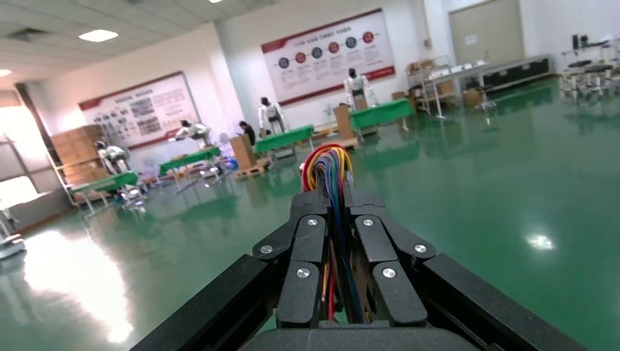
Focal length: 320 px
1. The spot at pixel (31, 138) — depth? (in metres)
It's roughly 7.591 metres from the lens.
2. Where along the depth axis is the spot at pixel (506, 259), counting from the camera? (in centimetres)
That's 206.9 centimetres.
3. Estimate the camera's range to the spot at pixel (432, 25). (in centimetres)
Close to 766.3 centimetres.
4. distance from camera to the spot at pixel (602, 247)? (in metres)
I'd estimate 1.970 metres.
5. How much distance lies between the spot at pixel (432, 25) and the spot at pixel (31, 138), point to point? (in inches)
I'd say 394.9 inches.
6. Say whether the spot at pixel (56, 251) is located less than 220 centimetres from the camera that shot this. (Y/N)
N.
